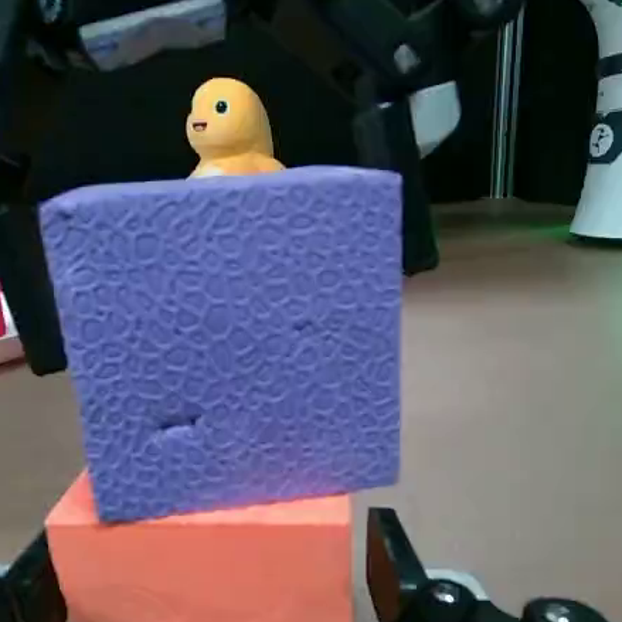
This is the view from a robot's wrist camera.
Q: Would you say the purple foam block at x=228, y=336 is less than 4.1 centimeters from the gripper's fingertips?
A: no
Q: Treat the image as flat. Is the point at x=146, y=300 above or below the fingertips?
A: above
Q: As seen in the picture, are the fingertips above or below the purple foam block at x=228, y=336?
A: below
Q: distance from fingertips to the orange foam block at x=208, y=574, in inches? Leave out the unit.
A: 2.0
